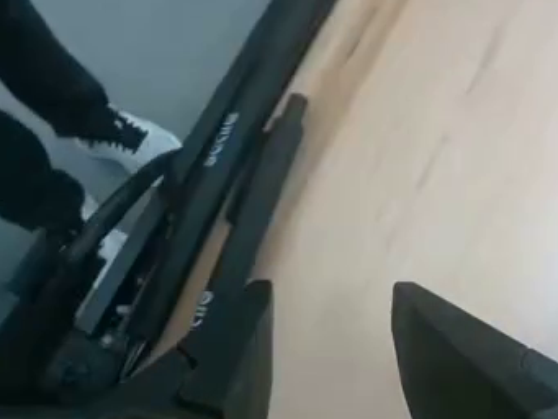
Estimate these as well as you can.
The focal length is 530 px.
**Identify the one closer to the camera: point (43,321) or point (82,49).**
Point (43,321).

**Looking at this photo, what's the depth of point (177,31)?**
Approx. 125.6 cm.

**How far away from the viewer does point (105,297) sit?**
Approx. 15.1 cm.

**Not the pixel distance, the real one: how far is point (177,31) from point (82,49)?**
Approx. 24.9 cm.

